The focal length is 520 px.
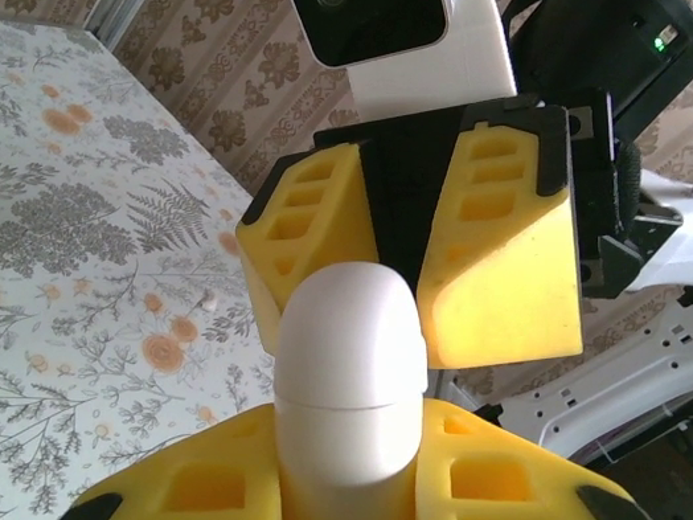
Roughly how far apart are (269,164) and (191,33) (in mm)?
236

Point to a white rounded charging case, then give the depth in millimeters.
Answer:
(349, 348), 65 millimeters

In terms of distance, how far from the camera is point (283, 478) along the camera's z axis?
6.9cm

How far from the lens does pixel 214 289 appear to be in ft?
1.87

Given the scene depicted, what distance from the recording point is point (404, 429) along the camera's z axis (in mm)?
68

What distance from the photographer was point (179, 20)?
0.79 meters

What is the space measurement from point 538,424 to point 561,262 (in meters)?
0.41

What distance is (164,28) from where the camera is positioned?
2.608ft

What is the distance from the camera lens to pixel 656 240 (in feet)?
0.89

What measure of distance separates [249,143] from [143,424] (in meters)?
0.52

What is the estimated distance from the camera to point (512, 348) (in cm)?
9.6

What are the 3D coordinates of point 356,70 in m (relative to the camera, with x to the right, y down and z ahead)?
(0.003, -0.059, 0.157)

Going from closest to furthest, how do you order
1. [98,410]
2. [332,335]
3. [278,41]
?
1. [332,335]
2. [98,410]
3. [278,41]

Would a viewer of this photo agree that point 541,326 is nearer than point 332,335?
No

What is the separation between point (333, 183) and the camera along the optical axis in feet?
0.43

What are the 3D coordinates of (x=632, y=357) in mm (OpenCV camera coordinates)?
(242, 82, 439)

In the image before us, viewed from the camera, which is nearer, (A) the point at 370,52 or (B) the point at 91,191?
(A) the point at 370,52

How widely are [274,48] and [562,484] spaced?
78.6cm
